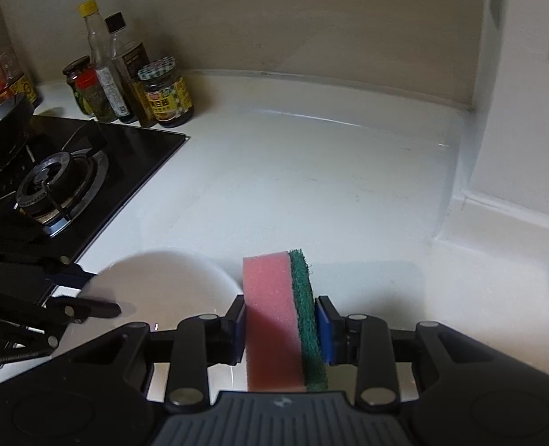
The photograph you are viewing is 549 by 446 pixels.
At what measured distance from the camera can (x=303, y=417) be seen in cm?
5.3

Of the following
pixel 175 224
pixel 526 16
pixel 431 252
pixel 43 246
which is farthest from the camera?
pixel 175 224

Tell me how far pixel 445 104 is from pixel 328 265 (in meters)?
0.230

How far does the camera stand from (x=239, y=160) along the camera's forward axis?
1.332ft

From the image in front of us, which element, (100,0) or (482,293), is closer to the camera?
(482,293)

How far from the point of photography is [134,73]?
1.485 feet

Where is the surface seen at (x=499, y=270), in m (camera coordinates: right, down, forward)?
(0.196, 0.042, 0.237)

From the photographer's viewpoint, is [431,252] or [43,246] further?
[431,252]

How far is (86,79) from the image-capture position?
475 mm

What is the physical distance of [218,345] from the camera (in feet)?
0.305

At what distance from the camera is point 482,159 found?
202mm

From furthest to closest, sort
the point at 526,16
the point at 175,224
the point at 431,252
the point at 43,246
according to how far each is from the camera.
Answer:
the point at 175,224 → the point at 431,252 → the point at 43,246 → the point at 526,16

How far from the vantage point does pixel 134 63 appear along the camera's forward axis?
0.444 meters

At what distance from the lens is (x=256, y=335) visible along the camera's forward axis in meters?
0.118

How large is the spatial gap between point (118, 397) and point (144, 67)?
0.507 meters

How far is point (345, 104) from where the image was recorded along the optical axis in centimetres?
39.6

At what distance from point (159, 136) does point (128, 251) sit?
8.57 inches

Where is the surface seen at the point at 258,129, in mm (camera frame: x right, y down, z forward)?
(-23, -129, 442)

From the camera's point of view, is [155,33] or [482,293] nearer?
[482,293]

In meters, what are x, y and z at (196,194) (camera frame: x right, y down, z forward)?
(-0.093, -0.034, 0.381)

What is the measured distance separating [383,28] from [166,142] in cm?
33.7

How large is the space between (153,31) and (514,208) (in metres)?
0.549

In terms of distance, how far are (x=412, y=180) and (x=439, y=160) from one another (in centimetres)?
4.9
